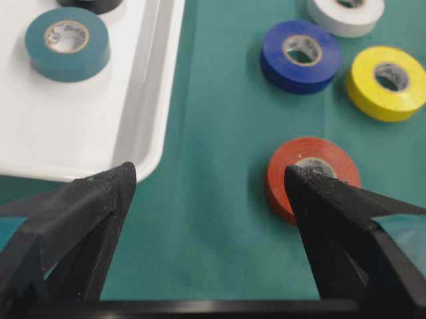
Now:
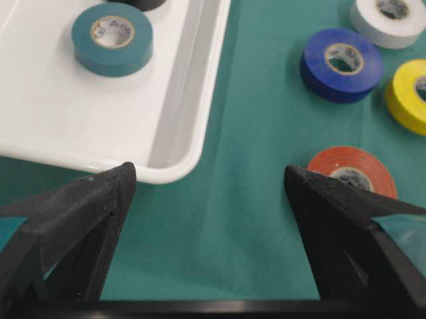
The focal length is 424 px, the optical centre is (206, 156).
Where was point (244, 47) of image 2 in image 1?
[203, 44]
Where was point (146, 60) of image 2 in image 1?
[103, 63]
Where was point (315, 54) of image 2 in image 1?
[274, 48]
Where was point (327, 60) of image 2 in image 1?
[286, 52]
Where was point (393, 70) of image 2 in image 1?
[352, 59]
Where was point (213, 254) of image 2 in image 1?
[182, 254]
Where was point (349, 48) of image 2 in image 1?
[307, 39]
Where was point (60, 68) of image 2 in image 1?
[16, 77]
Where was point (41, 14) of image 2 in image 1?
out of view
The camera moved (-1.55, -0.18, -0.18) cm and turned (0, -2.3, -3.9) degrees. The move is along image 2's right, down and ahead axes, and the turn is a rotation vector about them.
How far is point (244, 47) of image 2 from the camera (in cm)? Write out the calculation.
Same point in image 1: (203, 44)
Lens distortion: small
With the camera's turn undone = (203, 44) rotated by (0, 2.3, 3.9) degrees = (228, 45)
Parallax in x = 228 - 244 = -16 px
Pixels from centre = 228 - 206 = 22 px
Depth = (focal length · move right - pixels from centre · move ahead) / parallax = (424 · (-1.55) - 22 · (-0.18)) / (-16) = (-657.2 - (-3.96)) / (-16) = -653.24 / (-16) = 40.8 cm
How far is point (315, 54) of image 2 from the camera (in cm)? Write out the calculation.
Same point in image 1: (274, 48)
Lens distortion: small
With the camera's turn undone = (274, 48) rotated by (0, 2.3, 3.9) degrees = (299, 53)
Parallax in x = 299 - 315 = -16 px
Pixels from centre = 299 - 206 = 93 px
Depth = (focal length · move right - pixels from centre · move ahead) / parallax = (424 · (-1.55) - 93 · (-0.18)) / (-16) = (-657.2 - (-16.74)) / (-16) = -640.46 / (-16) = 40.0 cm
